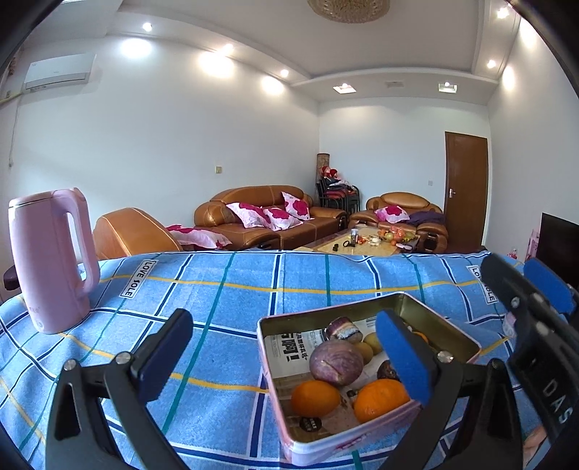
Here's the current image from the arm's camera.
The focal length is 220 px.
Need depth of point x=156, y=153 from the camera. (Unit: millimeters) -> Looks like 1902 millimeters.
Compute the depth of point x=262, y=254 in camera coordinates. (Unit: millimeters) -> The camera is 372 millimeters from point x=262, y=254.
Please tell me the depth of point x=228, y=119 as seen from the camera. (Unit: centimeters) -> The depth is 252.8 centimeters.
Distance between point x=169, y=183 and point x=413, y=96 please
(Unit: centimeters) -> It's about 438.0 centimeters.
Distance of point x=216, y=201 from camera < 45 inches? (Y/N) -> N
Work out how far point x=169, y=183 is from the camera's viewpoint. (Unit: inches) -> About 82.8 inches.
